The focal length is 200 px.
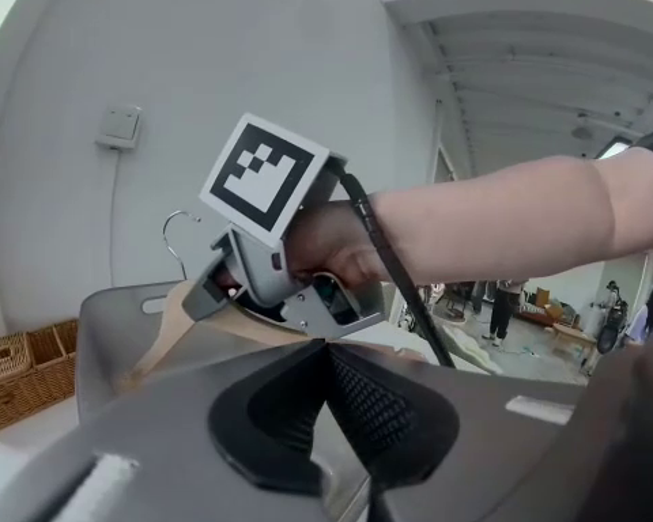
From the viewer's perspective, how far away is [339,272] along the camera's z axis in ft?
0.488

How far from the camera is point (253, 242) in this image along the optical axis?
0.116m

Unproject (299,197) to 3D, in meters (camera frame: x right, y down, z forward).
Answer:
(-0.014, -0.034, 0.107)

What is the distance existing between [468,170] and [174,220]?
454.4 centimetres

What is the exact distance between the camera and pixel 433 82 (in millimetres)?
1321

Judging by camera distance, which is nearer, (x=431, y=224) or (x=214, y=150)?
(x=431, y=224)

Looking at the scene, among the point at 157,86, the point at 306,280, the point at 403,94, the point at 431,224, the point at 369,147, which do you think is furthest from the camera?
the point at 403,94

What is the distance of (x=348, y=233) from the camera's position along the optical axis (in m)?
0.133

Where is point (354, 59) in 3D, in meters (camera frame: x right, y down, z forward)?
(0.127, -0.873, 0.648)

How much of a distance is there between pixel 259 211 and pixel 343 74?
2.973 ft

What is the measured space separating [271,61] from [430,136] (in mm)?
1689

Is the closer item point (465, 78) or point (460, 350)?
point (465, 78)

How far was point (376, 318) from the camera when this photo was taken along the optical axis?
0.143 metres

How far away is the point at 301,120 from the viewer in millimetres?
590

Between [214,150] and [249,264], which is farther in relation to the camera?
[214,150]

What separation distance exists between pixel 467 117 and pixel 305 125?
260.5 centimetres

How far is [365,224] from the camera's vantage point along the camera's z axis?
0.120m

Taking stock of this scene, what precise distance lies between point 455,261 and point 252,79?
652 mm

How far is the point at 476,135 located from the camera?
2.211 meters

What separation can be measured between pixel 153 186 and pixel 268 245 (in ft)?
1.514

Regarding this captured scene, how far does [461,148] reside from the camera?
251.7 cm

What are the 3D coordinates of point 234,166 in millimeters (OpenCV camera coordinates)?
(-55, -56, 108)

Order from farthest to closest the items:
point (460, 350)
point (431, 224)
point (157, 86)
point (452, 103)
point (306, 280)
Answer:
1. point (460, 350)
2. point (452, 103)
3. point (157, 86)
4. point (306, 280)
5. point (431, 224)
